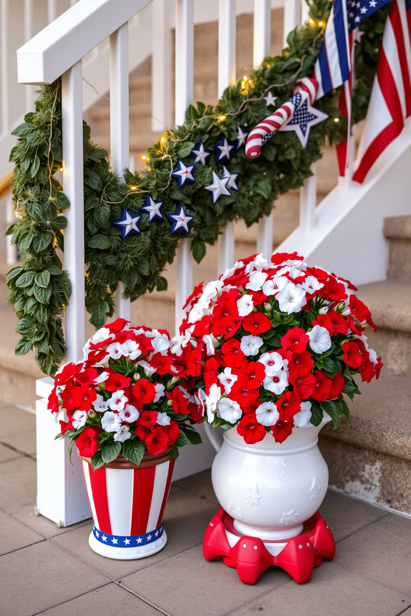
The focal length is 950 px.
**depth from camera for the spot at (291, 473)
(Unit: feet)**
6.2

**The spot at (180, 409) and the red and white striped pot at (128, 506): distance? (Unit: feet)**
0.7

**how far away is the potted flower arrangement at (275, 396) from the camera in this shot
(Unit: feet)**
6.0

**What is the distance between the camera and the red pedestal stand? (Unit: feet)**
6.2

